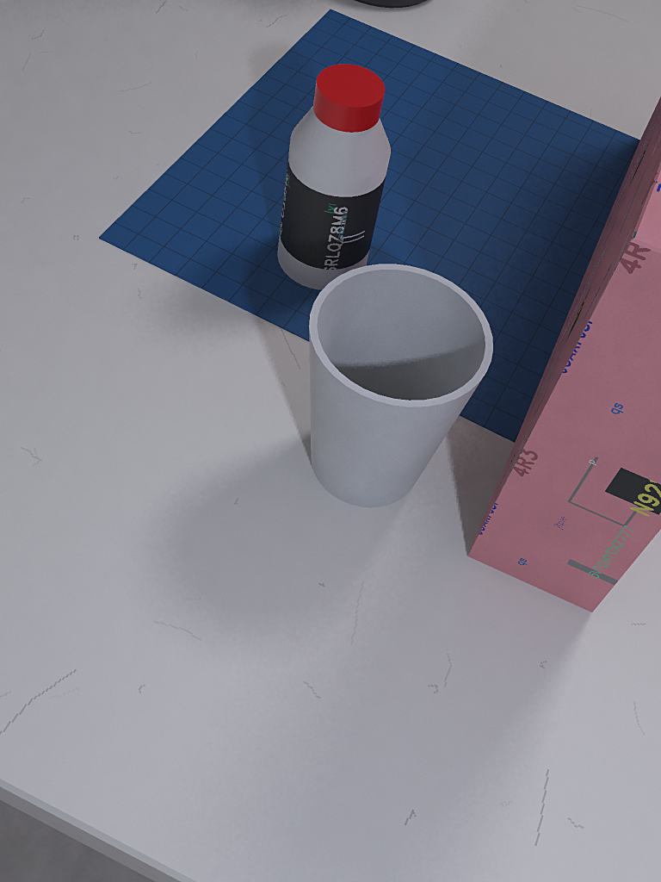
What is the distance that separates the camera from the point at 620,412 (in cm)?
31.9

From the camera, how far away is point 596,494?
35.5cm

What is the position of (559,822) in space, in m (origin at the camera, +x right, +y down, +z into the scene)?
(0.085, 0.141, 0.362)

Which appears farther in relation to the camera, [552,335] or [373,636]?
[552,335]

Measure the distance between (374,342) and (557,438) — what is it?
4.13 inches

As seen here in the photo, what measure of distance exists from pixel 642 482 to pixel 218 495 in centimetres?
17.7

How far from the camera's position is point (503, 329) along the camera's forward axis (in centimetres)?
49.7

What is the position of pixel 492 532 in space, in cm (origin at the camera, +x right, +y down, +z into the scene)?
(6.6, 3.7, 39.9)

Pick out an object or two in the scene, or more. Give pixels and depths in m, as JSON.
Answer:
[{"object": "bottle", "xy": [334, 178], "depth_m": 0.438}]

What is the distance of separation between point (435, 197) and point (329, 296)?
197 mm

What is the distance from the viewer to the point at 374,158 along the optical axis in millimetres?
440

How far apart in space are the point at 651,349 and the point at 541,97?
1.223ft

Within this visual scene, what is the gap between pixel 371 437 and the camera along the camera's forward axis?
374 mm

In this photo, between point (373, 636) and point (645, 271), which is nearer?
point (645, 271)

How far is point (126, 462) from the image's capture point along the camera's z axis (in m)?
0.426

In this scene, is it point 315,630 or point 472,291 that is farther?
point 472,291

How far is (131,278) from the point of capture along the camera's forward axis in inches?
19.14

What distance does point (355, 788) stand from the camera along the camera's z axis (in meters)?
0.360
